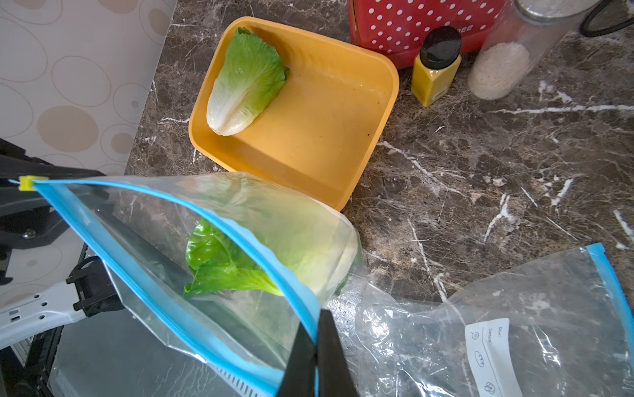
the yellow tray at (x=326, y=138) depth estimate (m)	0.409
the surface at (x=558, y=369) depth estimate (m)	0.287
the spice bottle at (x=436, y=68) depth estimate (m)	0.272
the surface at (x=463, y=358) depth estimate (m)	0.322
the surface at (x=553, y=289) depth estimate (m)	0.293
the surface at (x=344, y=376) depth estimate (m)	0.061
